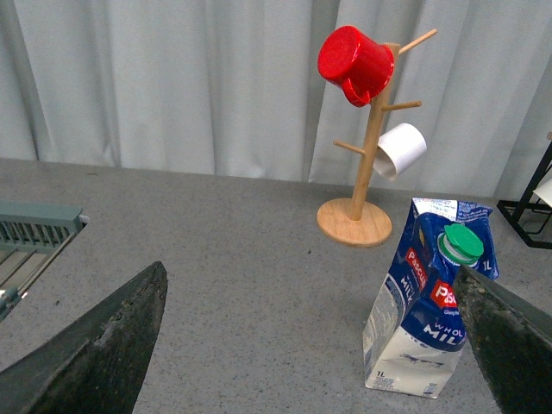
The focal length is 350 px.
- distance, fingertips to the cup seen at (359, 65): 363 mm.
